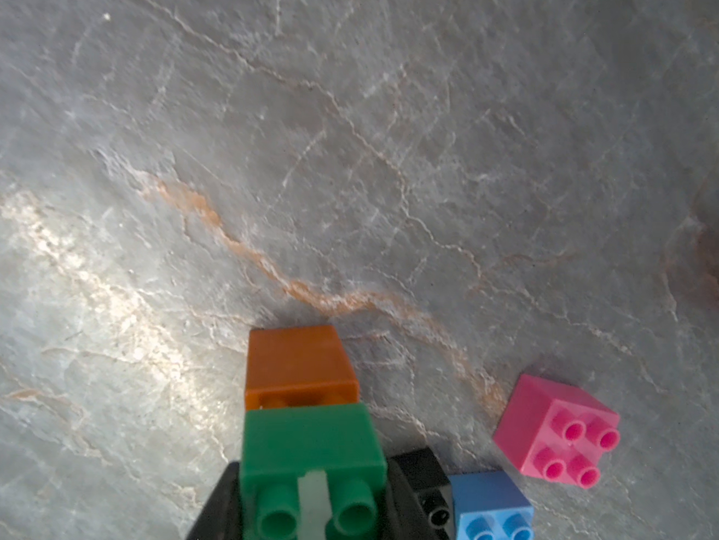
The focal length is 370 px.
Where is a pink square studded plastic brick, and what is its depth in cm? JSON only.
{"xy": [556, 431], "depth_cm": 13.7}
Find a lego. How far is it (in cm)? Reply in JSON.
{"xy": [494, 509], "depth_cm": 14.6}
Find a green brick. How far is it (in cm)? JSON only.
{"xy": [312, 520], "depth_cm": 7.9}
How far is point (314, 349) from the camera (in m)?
0.12
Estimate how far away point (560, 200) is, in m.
0.14
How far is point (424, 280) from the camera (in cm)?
13.7
